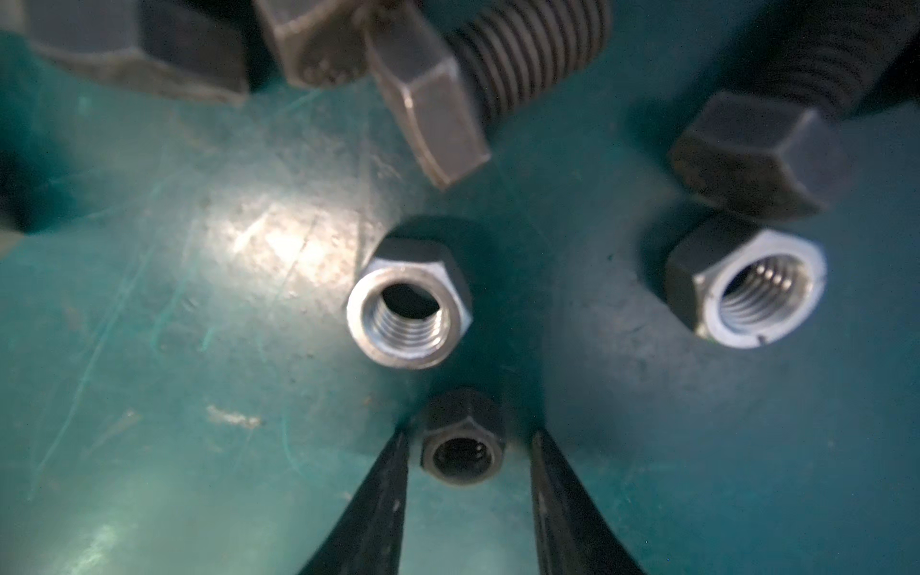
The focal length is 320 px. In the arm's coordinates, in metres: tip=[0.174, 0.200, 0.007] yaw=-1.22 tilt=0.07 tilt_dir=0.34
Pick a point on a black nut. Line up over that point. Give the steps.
Black nut: at (461, 428)
Going straight down, the gripper lands at: (460, 459)
Offset right in the image ≈ -0.001 m
Offset up in the image ≈ 0.025 m
Image right, in the arm's axes = (cos(yaw), sin(yaw)) = (cos(-1.22), sin(-1.22)) = (0.344, -0.939)
Image up, in the arm's axes = (-sin(yaw), cos(yaw)) = (0.939, 0.344)
Move = offset right * image right + offset up * image up = -0.001 * (0.344, -0.939) + 0.025 * (0.939, 0.344) = (0.023, 0.010) m
New position = tip + move = (0.174, 0.200) + (0.023, 0.010) = (0.197, 0.210) m
Distance to move = sqrt(0.023^2 + 0.010^2) = 0.025 m
Lined up to begin with (within 0.02 m)? 0.025 >= 0.02, so no
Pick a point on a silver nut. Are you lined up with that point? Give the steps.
Silver nut: at (745, 314)
Going straight down, the gripper lands at: (460, 459)
Offset right in the image ≈ 0.060 m
Offset up in the image ≈ 0.050 m
Image right, in the arm's axes = (cos(yaw), sin(yaw)) = (cos(-1.22), sin(-1.22)) = (0.344, -0.939)
Image up, in the arm's axes = (-sin(yaw), cos(yaw)) = (0.939, 0.344)
Move = offset right * image right + offset up * image up = 0.060 * (0.344, -0.939) + 0.050 * (0.939, 0.344) = (0.068, -0.039) m
New position = tip + move = (0.174, 0.200) + (0.068, -0.039) = (0.242, 0.161) m
Distance to move = sqrt(0.068^2 + (-0.039)^2) = 0.078 m
Lined up (within 0.02 m)? 0.078 >= 0.02, so no
